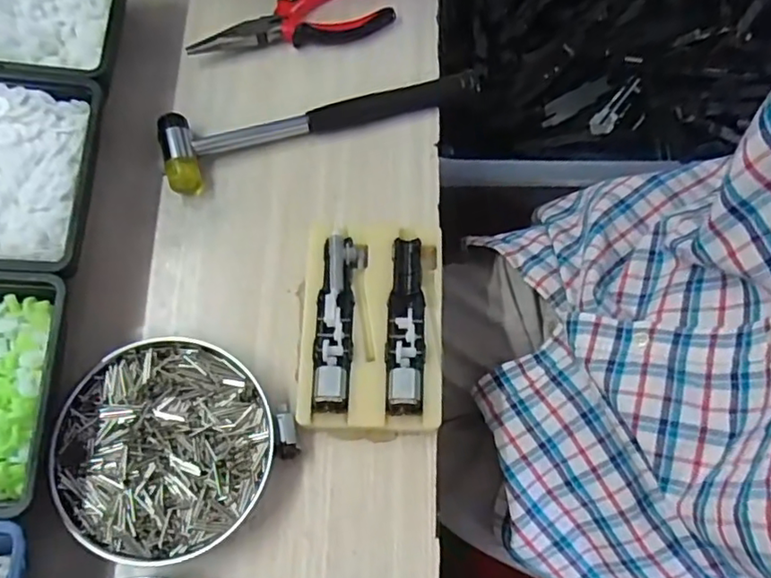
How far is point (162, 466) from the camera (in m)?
0.35
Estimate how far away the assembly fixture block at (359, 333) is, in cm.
38.4
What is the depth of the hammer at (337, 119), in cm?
43.9
